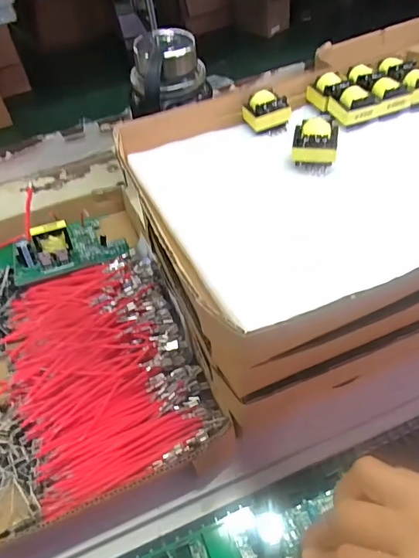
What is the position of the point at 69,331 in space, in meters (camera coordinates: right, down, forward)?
(-0.114, 0.043, 0.354)

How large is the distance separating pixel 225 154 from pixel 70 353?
209mm

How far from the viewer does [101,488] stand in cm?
28.6

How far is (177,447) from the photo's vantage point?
0.959 ft

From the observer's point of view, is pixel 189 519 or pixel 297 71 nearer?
pixel 189 519

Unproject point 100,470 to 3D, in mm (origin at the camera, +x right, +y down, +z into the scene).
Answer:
(-74, 130, 295)

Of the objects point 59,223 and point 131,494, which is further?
point 59,223

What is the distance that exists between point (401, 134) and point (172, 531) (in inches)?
13.77

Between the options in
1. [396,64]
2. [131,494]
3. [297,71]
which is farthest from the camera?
[297,71]

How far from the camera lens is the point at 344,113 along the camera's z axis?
0.366 metres

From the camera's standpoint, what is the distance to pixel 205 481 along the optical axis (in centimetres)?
30.6

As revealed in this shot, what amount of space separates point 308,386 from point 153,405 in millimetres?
116

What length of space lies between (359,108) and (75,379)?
0.321 metres

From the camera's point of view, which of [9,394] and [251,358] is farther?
[9,394]

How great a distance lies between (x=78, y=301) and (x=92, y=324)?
26 millimetres

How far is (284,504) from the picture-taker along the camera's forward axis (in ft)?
1.006

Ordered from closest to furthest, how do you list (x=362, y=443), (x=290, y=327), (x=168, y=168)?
(x=290, y=327) < (x=362, y=443) < (x=168, y=168)

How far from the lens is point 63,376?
0.338 metres

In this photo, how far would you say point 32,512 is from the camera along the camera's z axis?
296 millimetres

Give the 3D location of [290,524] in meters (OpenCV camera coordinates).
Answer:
(0.055, 0.167, 0.295)

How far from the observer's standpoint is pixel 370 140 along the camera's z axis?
0.360 m

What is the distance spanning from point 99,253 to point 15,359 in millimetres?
127

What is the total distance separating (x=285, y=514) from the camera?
30.1 centimetres
